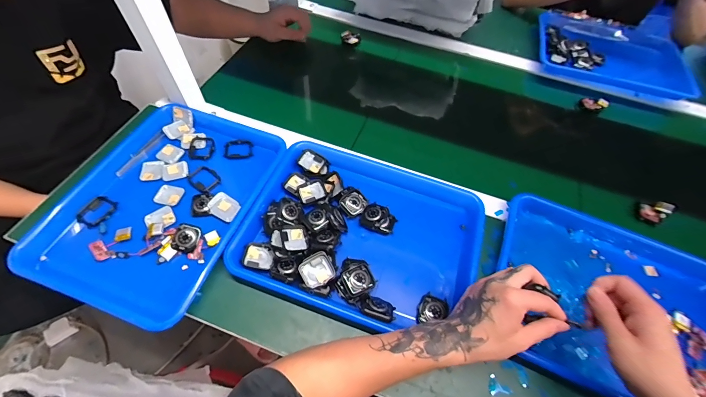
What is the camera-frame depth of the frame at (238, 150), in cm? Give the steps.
Edges: (224, 149), (252, 149)
Actual size across the line of sight ~ 5.0 cm
Apparent size = 252 - 224 = 28 px
Focal length ~ 310 px
Distance from the camera = focal length * actual size / apparent size = 310 * 5.0 / 28 = 55.4 cm
